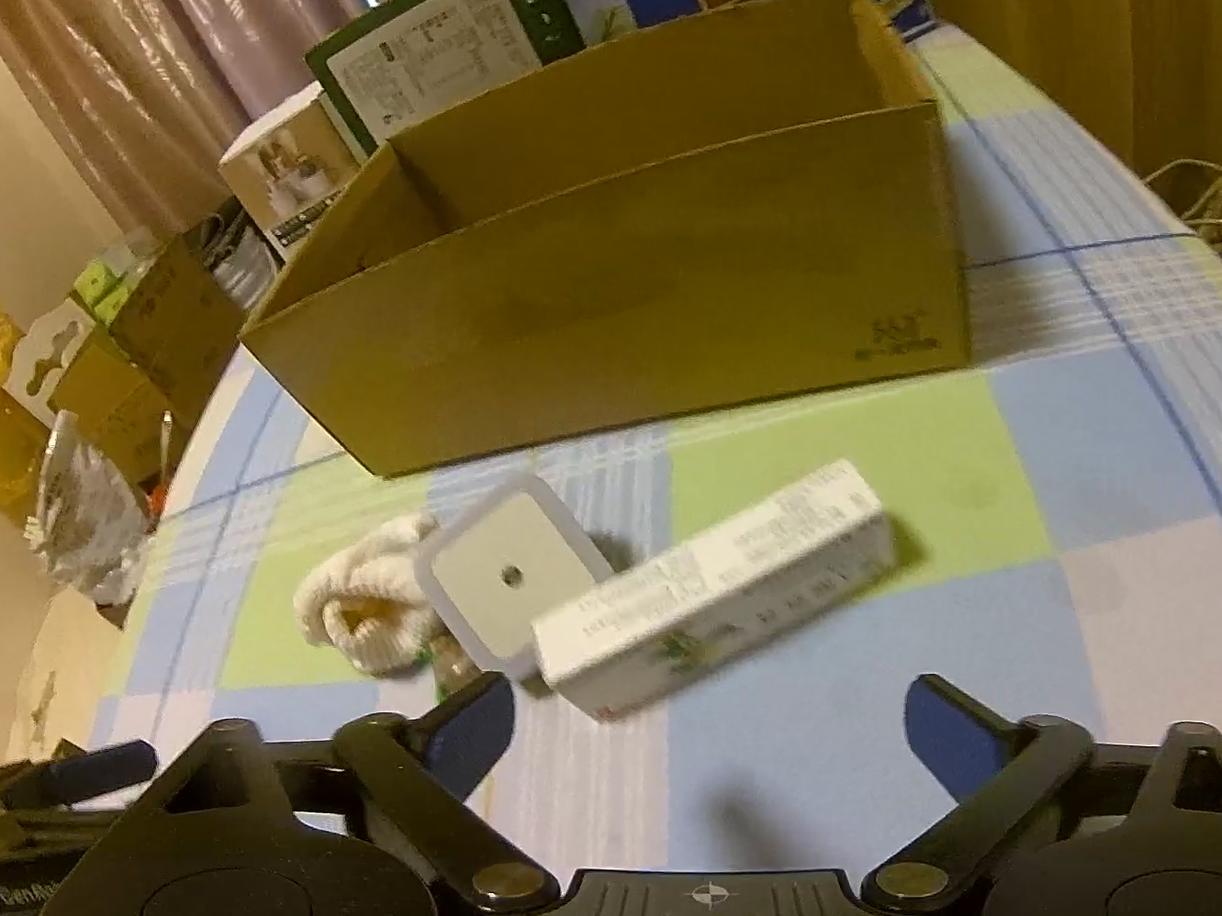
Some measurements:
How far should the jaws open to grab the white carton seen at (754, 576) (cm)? 4.4 centimeters
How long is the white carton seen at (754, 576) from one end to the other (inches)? 4.9 inches
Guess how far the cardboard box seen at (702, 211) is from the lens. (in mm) 227 millimeters
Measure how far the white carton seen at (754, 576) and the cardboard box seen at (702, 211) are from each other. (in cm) 12.9 centimeters
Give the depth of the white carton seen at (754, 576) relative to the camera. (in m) 0.218 meters
